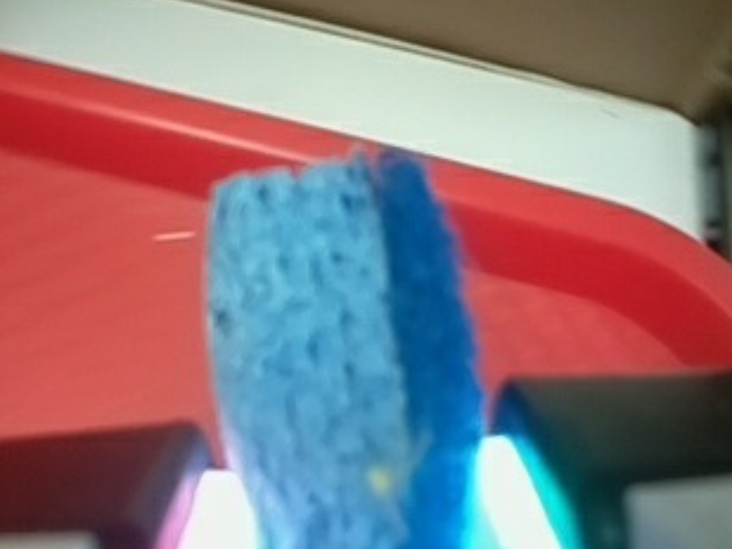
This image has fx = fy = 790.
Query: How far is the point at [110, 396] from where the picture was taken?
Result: 17.0 centimetres
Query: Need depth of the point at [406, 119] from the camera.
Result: 21.0 centimetres
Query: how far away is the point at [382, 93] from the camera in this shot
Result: 21.3 centimetres
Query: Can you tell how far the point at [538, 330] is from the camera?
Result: 18.2 centimetres
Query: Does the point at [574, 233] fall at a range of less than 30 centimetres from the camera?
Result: yes
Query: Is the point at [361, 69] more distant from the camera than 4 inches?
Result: yes
